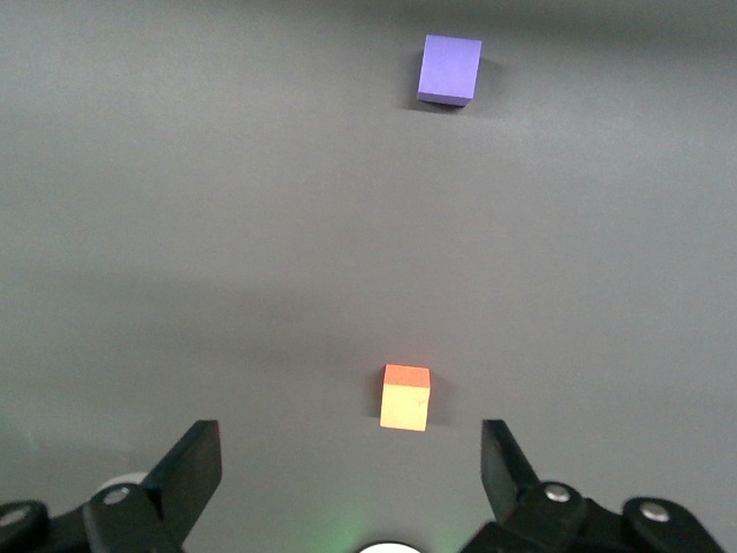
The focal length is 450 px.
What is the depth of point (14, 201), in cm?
62.7
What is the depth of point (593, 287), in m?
0.584
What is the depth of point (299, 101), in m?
0.565
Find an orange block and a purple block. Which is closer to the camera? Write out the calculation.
Orange block: at (405, 398), depth ≈ 57.8 cm
Purple block: at (448, 69), depth ≈ 49.8 cm
Depths: 49.8 < 57.8
Answer: purple block
